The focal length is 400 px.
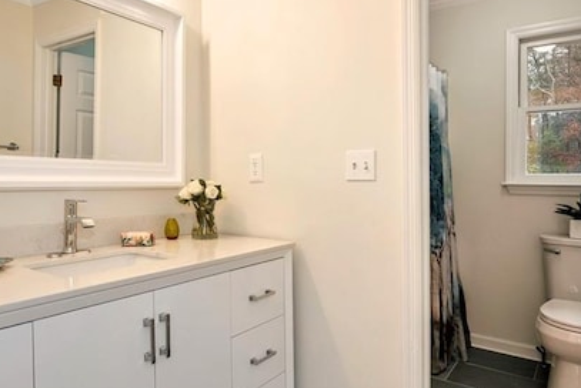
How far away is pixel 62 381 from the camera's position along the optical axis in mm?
928

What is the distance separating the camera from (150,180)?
5.72 ft

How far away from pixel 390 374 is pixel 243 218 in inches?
34.5

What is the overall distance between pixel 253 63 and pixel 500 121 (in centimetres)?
176

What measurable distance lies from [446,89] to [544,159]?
76 cm

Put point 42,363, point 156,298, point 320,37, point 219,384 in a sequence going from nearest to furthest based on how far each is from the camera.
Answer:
point 42,363 < point 156,298 < point 219,384 < point 320,37

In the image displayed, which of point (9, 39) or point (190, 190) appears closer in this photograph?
point (9, 39)

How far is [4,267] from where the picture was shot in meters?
1.17

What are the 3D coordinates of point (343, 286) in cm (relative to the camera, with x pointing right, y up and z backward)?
(20, -36, -162)

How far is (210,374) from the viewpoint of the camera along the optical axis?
131cm

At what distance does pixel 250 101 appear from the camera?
1.83 m

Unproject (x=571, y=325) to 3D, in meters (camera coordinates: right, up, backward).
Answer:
(1.29, -0.60, -1.96)

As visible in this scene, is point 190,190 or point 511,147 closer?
point 190,190

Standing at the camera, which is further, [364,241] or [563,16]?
[563,16]

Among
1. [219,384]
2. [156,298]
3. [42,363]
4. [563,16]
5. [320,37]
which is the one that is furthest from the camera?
[563,16]

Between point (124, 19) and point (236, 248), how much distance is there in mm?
1067

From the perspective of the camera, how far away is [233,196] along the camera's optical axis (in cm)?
191

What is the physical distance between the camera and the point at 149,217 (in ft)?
5.75

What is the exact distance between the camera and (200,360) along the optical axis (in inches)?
50.1

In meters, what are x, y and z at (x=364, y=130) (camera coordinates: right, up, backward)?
(0.28, 0.25, -1.55)

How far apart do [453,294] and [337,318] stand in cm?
121

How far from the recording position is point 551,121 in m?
2.61

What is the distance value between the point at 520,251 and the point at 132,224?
2339 mm
